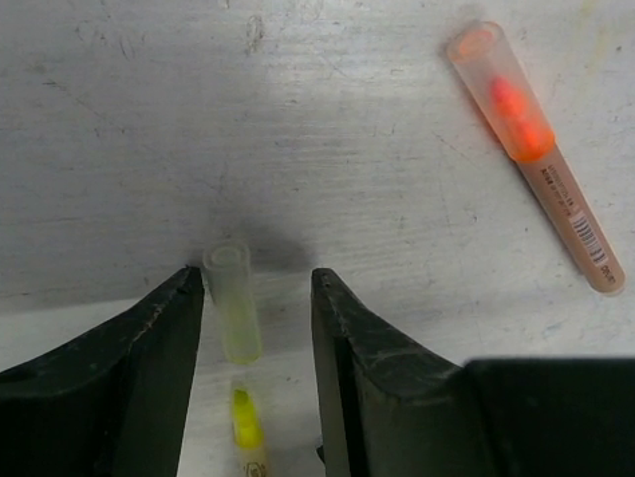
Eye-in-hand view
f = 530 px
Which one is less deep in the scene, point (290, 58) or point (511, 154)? point (290, 58)
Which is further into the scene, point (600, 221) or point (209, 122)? point (600, 221)
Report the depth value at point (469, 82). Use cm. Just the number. 13.0
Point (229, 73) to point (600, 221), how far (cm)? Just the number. 13.6
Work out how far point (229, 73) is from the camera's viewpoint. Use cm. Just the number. 11.7
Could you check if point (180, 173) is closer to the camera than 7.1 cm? no
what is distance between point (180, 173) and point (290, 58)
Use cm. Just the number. 3.9
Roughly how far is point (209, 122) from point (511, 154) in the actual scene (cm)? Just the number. 8.1
